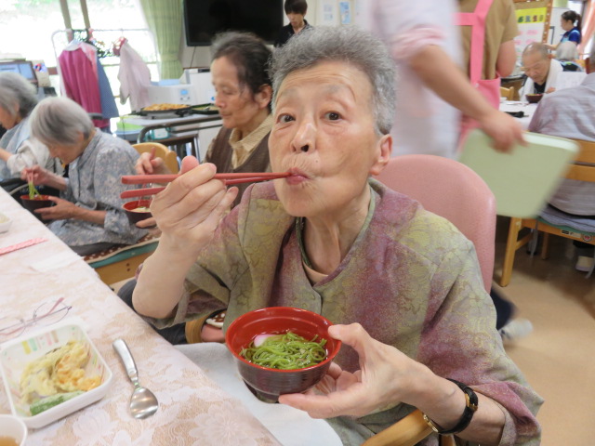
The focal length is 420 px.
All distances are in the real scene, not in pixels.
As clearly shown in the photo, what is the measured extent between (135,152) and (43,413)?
6.44 ft

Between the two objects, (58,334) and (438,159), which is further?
(438,159)

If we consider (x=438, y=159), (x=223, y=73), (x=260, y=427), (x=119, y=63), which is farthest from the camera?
(x=119, y=63)

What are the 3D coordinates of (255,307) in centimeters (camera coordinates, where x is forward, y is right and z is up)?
(115, -12, -23)

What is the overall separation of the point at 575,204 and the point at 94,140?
300 centimetres

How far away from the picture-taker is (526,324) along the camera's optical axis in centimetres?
267

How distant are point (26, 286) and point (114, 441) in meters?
0.75

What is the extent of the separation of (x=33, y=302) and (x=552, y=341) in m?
2.74

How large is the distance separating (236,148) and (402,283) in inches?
56.6

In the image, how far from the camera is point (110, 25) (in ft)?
22.0

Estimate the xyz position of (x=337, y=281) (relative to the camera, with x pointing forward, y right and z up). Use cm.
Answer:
(104, 10, -14)

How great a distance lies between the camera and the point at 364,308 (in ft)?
3.42

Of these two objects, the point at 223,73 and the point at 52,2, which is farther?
the point at 52,2

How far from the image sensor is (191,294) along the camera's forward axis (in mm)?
1144

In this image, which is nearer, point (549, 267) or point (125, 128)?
point (549, 267)

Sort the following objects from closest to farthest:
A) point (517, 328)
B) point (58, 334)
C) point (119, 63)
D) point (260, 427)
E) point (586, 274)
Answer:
point (260, 427)
point (58, 334)
point (517, 328)
point (586, 274)
point (119, 63)

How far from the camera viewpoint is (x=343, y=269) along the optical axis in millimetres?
1037

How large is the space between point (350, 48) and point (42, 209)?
1997 mm

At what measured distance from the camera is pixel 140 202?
202cm

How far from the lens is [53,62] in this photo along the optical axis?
647 centimetres

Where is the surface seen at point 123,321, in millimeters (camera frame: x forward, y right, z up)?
(1102, -453, -255)

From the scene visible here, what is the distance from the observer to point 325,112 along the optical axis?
95 cm

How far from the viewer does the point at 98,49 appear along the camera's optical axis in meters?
5.70
